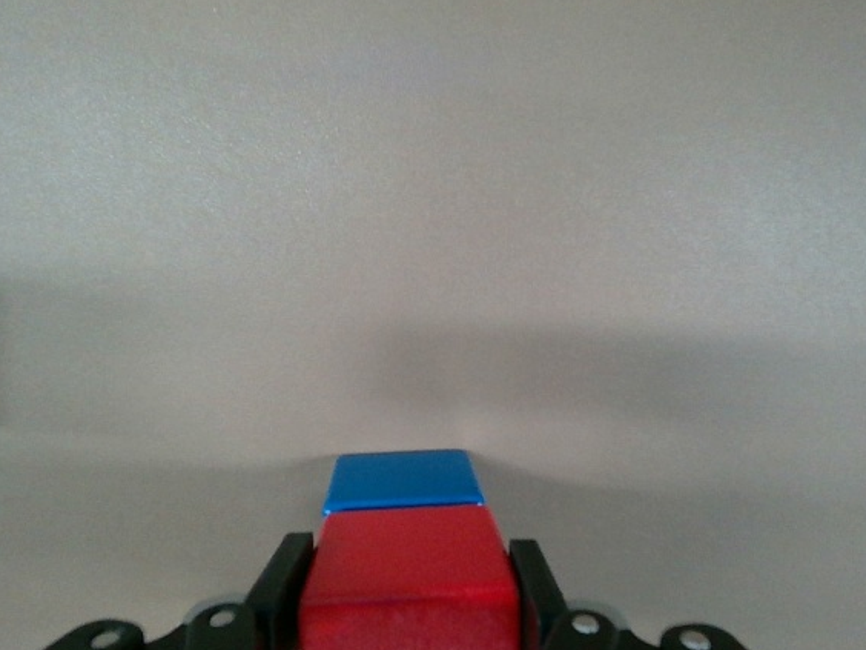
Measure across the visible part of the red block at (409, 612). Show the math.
Actual span ~ 4.8 cm
Edges: (300, 612), (518, 612)
Span in the image = 518 - 300 = 218 px
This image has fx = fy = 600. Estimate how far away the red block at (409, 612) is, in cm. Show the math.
Distance = focal length * actual span / span in the image = 600 * 4.8 / 218 = 13.2 cm
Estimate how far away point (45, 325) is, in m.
0.211
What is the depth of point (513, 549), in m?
0.148
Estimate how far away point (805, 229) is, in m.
0.226
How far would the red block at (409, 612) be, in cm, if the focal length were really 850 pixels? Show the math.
Distance = focal length * actual span / span in the image = 850 * 4.8 / 218 = 18.7 cm
